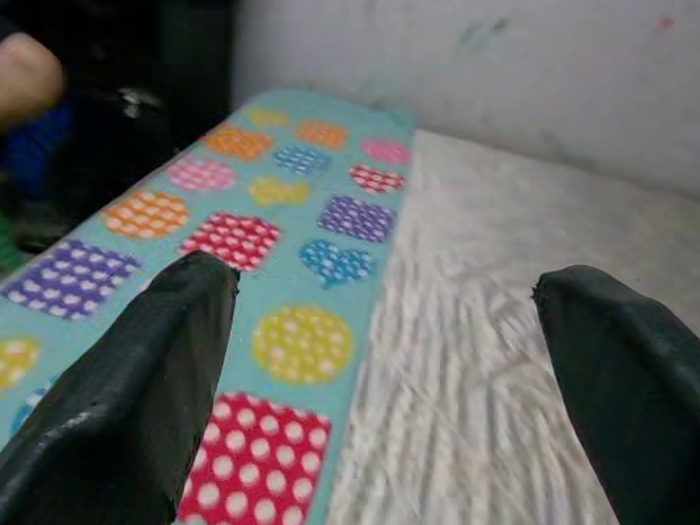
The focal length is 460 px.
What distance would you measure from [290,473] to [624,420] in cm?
43.3

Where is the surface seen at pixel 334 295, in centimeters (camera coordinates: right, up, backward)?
(-2.2, -4.9, -67.4)

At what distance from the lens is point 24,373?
49.1cm

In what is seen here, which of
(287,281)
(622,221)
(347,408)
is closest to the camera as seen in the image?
(347,408)

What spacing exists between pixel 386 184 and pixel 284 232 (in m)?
0.307

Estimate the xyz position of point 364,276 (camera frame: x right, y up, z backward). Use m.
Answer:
(0.022, -0.022, -0.721)

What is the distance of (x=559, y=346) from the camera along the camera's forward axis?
9.5cm

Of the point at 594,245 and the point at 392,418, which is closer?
the point at 392,418

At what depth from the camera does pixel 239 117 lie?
110.8 cm

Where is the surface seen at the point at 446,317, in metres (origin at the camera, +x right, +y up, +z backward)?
(0.142, -0.081, -0.682)

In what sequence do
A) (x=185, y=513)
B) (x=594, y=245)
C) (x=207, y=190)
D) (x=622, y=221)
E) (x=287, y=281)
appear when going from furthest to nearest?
1. (x=622, y=221)
2. (x=594, y=245)
3. (x=207, y=190)
4. (x=287, y=281)
5. (x=185, y=513)

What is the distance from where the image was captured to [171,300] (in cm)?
7.3

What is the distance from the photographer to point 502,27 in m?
1.179

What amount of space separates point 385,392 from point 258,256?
0.971ft

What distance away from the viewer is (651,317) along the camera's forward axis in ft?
0.238

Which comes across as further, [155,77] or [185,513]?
[155,77]

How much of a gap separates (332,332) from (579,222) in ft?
2.260

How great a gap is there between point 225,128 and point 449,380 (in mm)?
764

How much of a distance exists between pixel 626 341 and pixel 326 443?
1.493ft

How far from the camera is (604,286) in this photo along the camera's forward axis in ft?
0.278

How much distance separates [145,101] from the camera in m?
1.127

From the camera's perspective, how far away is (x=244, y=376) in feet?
1.753
